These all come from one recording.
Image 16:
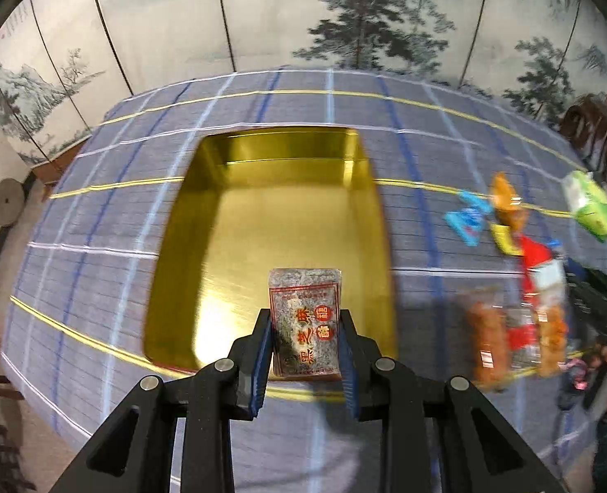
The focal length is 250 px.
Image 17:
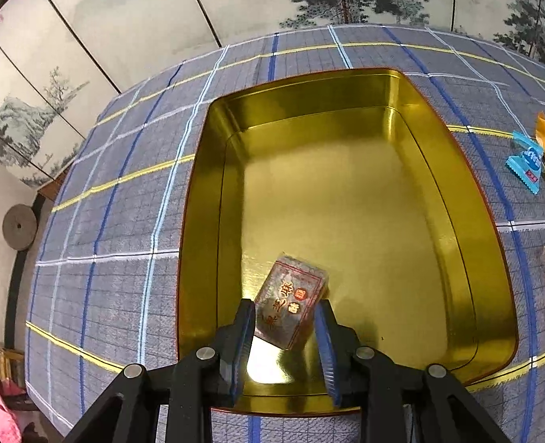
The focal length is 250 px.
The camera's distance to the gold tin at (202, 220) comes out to 16.1 centimetres.
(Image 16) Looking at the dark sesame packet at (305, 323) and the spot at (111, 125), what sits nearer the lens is the dark sesame packet at (305, 323).
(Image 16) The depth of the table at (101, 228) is 25.8 centimetres.
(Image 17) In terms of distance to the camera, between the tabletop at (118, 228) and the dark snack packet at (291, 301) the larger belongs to the tabletop.
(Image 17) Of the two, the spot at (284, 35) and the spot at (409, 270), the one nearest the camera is the spot at (409, 270).
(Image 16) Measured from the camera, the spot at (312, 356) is 11.0 centimetres away.
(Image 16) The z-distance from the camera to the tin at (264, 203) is 26.1 centimetres.
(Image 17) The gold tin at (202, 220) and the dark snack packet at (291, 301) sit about 7.9 centimetres from each other.
